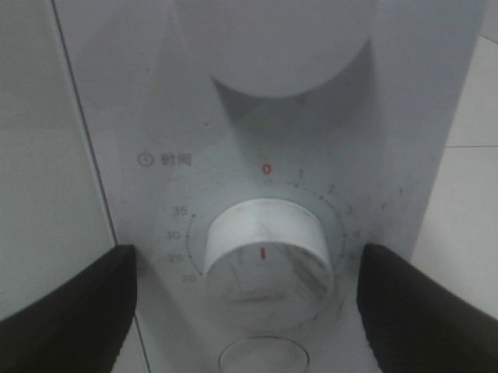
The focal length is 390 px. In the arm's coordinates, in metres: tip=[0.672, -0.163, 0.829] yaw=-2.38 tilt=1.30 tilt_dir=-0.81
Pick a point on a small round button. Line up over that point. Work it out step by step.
Small round button: at (261, 359)
Where the gripper would land: (249, 272)
Gap right in the image: about 0.006 m
Gap up in the image: about 0.000 m
Image right, in the arm's axes = (cos(yaw), sin(yaw)) = (cos(-2.38), sin(-2.38)) = (-0.724, -0.690)
Image up, in the arm's axes = (-sin(yaw), cos(yaw)) = (0.690, -0.724)
Move = gap right * image right + gap up * image up = 0.006 * (-0.724, -0.690) + 0.000 * (0.690, -0.724) = (-0.004, -0.004) m
Target = tip + move = (0.672, -0.163) + (-0.004, -0.004) = (0.668, -0.167) m
Length of the move = sqrt((-0.004)^2 + (-0.004)^2) = 0.006 m
Lined up to begin with (within 0.02 m)? 0.006 < 0.02, so yes
